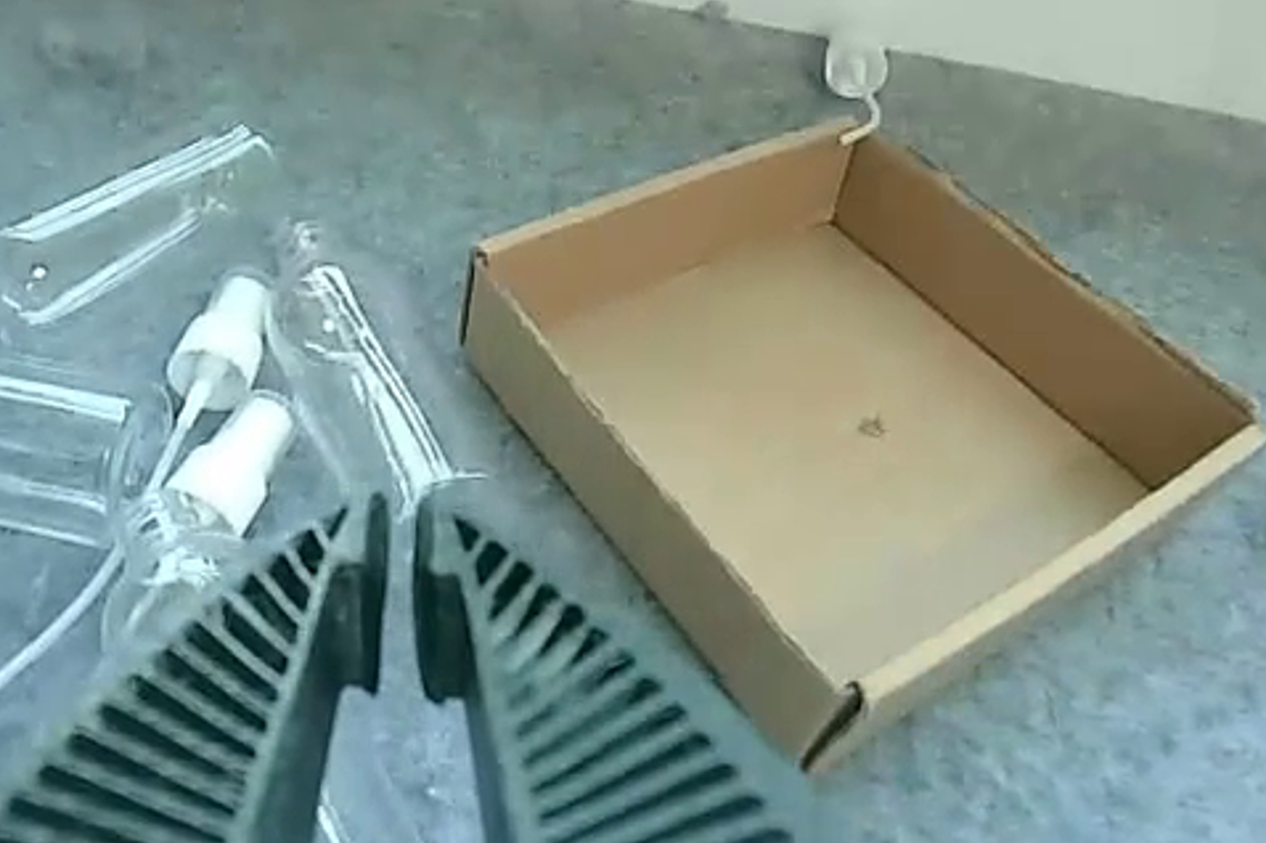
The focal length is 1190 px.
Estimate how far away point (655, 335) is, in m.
0.37
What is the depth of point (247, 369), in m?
0.33
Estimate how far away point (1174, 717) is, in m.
0.30
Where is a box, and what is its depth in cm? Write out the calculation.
Position in the image: (801, 404)
Endpoints: (686, 169), (1035, 606)
Apparent size = √((1035 − 686)² + (606 − 169)²) = 559 px
Physical size ≈ 15.7 cm
Depth = focal length × physical size / apparent size = 1190 × 15.7 / 559 = 33.4 cm
